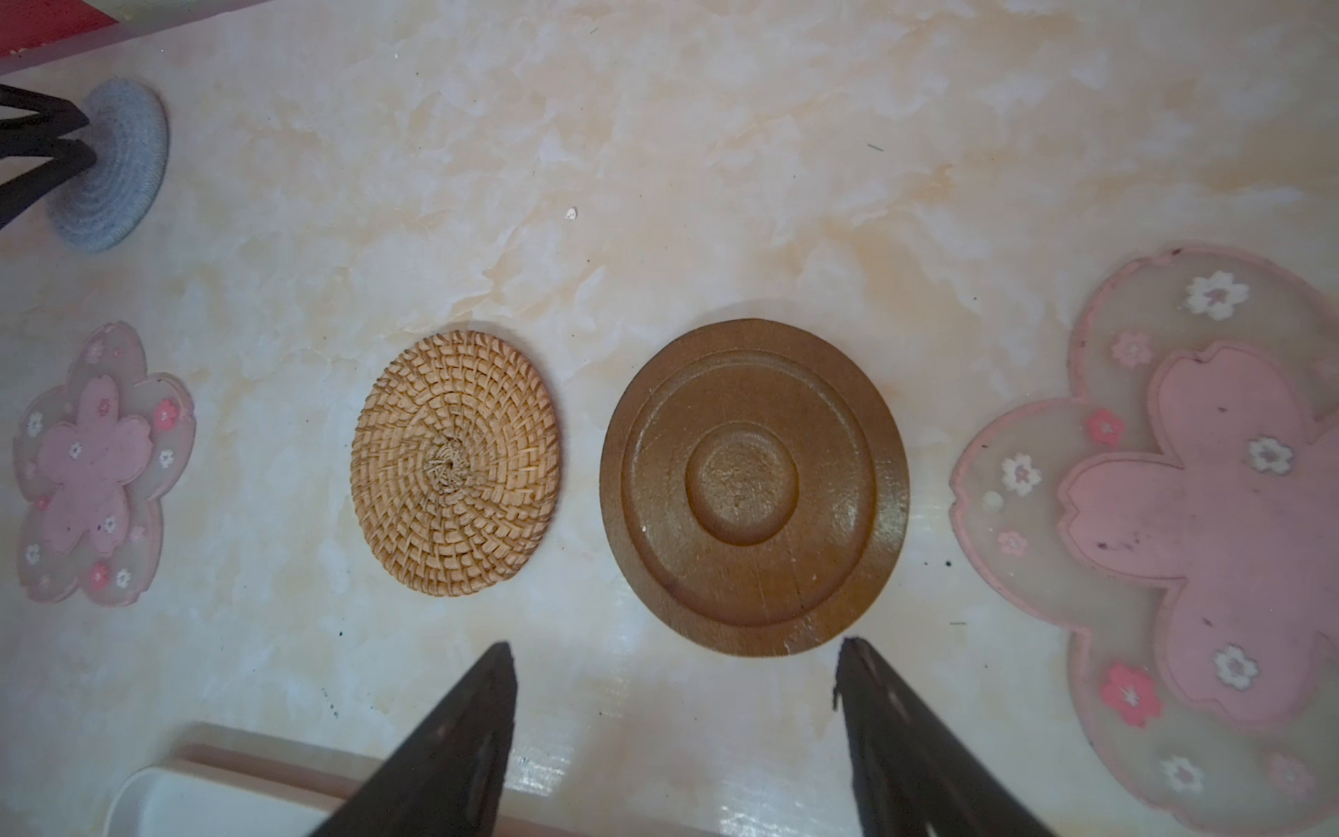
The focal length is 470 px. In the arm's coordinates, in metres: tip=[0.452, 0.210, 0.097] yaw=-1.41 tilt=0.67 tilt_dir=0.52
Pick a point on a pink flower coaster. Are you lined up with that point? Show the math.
Pink flower coaster: pixel (1146, 518)
Spot straight below the gripper: (727, 597)
Error right in the image ~ 0.126 m
Error up in the image ~ 0.028 m
Image right, in the arm's axes = (cos(yaw), sin(yaw)) = (cos(-1.41), sin(-1.41)) = (0.160, -0.987)
Image up, in the arm's axes = (-sin(yaw), cos(yaw)) = (0.987, 0.160)
Move = error right * image right + error up * image up = 0.126 * (0.160, -0.987) + 0.028 * (0.987, 0.160) = (0.048, -0.120) m
New position = tip + move = (0.452, 0.210) + (0.048, -0.120) = (0.500, 0.090) m
Length of the move = sqrt(0.048**2 + (-0.120)**2) = 0.129 m
Lined up (within 0.02 m)? 0.129 >= 0.02, so no
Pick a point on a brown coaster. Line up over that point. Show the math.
Brown coaster: pixel (755, 492)
Spot straight below the gripper: (727, 597)
Error right in the image ~ 0.010 m
Error up in the image ~ 0.034 m
Image right, in the arm's axes = (cos(yaw), sin(yaw)) = (cos(-1.41), sin(-1.41)) = (0.160, -0.987)
Image up, in the arm's axes = (-sin(yaw), cos(yaw)) = (0.987, 0.160)
Move = error right * image right + error up * image up = 0.010 * (0.160, -0.987) + 0.034 * (0.987, 0.160) = (0.035, -0.004) m
New position = tip + move = (0.452, 0.210) + (0.035, -0.004) = (0.487, 0.206) m
Length of the move = sqrt(0.035**2 + (-0.004)**2) = 0.035 m
Lined up before moving (within 0.02 m)? 0.035 >= 0.02, so no
